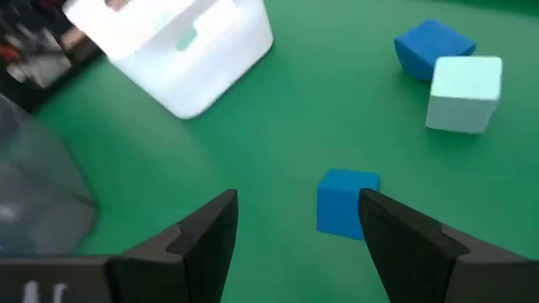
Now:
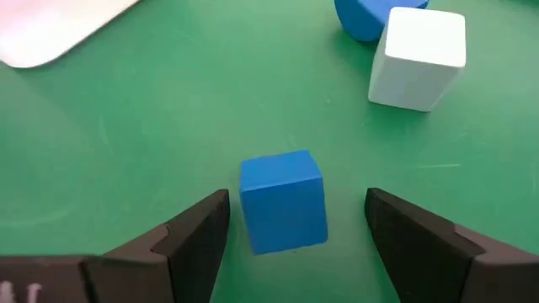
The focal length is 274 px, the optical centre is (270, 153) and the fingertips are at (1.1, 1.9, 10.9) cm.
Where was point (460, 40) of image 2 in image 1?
[496, 78]
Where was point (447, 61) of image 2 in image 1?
[485, 96]
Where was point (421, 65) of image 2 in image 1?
[463, 100]
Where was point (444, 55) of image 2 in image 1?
[481, 92]
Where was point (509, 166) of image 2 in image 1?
out of view
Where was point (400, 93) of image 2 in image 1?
[452, 121]
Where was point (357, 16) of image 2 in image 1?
[414, 62]
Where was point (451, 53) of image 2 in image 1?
[488, 90]
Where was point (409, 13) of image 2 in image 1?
[453, 62]
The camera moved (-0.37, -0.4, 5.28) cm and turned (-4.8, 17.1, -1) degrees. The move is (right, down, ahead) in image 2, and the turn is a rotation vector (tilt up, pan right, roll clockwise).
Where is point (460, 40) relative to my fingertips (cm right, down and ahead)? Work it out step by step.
Match in image 1: (496, 78)
Lens distortion: small
Without the rotation = (496, 78) rotated by (4.8, -17.1, 1) degrees = (388, 70)
Parallax in x = 388 − 460 = -72 px
Pixels from centre = 388 − 270 = 118 px
Depth = (focal length × move right − pixels from centre × move ahead) / parallax = (274 × (-0.37) − 118 × 5.28) / (-72) = (-101.38 − 623.04) / (-72) = -724.42 / (-72) = 10.1 cm
Right of the camera = (x − centre x) × depth / focal length = (460 − 270) × 10.1 / 274 = 7.0 cm
Down from the camera = (y − centre y) × depth / focal length = (40 − 153) × 10.1 / 274 = -4.2 cm
Offset = (right, down, depth) − fingertips = (7.0, -4.2, 10.1) − (1.1, 1.9, 10.9) = (5.9, -6.1, -0.8) cm
Is that point where the fingertips would close? no
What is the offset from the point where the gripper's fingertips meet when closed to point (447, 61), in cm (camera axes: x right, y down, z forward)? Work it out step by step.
Match in image 1: (485, 96)
Lens distortion: small
Without the rotation = (485, 96) rotated by (4.8, -17.1, 1) degrees = (379, 85)
Parallax in x = 379 − 447 = -68 px
Pixels from centre = 379 − 270 = 109 px
Depth = (focal length × move right − pixels from centre × move ahead) / parallax = (274 × (-0.37) − 109 × 5.28) / (-68) = (-101.38 − 575.52) / (-68) = -676.9 / (-68) = 10.0 cm
Right of the camera = (x − centre x) × depth / focal length = (447 − 270) × 10.0 / 274 = 6.5 cm
Down from the camera = (y − centre y) × depth / focal length = (61 − 153) × 10.0 / 274 = -3.4 cm
Offset = (right, down, depth) − fingertips = (6.5, -3.4, 10.0) − (1.1, 1.9, 10.9) = (5.4, -5.3, -0.9) cm
Is that point where the fingertips would close? no
